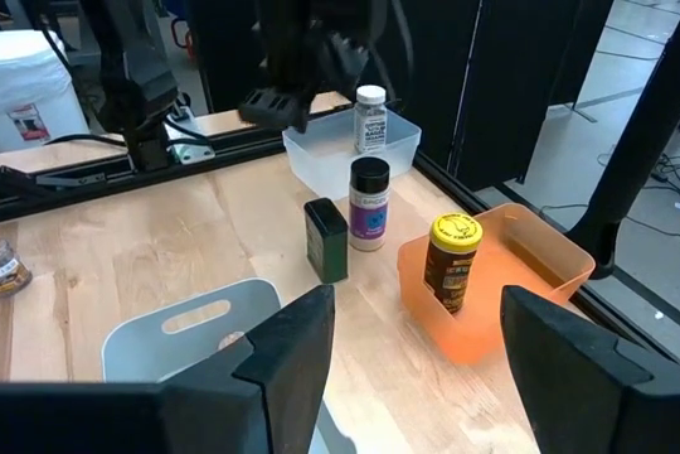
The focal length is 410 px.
* **end effector advance needed to reach the orange bin at (x=529, y=257):** 36.0 centimeters
* **sideways move to the orange bin at (x=529, y=257):** 17.4 centimeters to the right
* **the yellow-lidded jar at (x=456, y=232) left-right offset from the jaws:** 6.2 centimeters to the right
* **axial distance tip to the yellow-lidded jar at (x=456, y=232):** 26.3 centimeters
